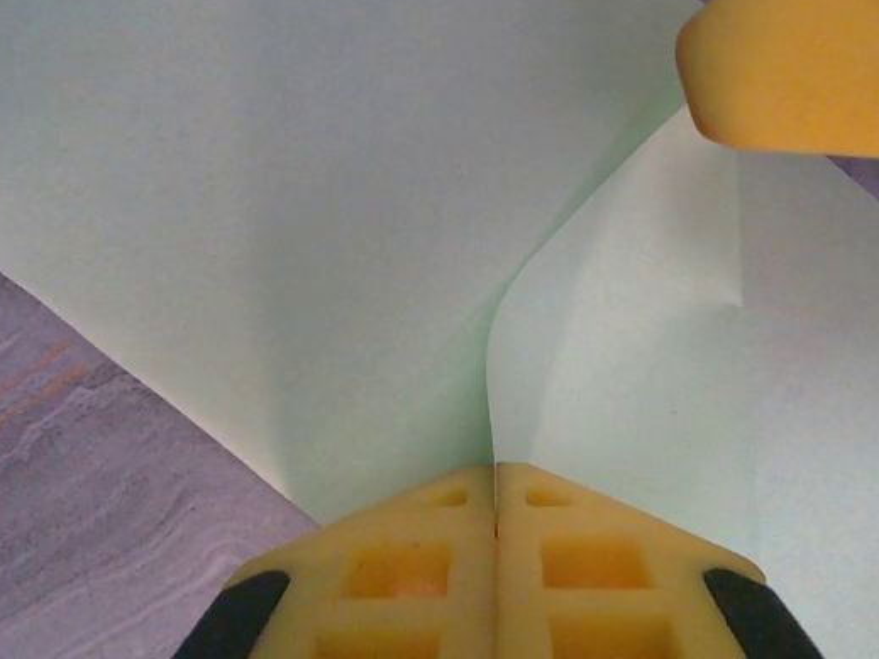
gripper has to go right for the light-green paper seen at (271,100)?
No.

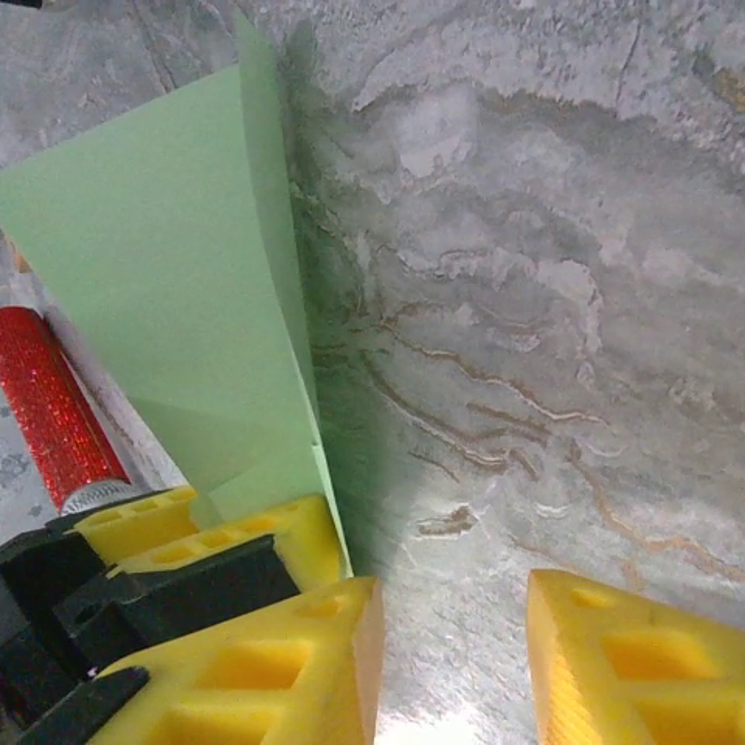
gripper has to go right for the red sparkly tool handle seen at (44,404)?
No.

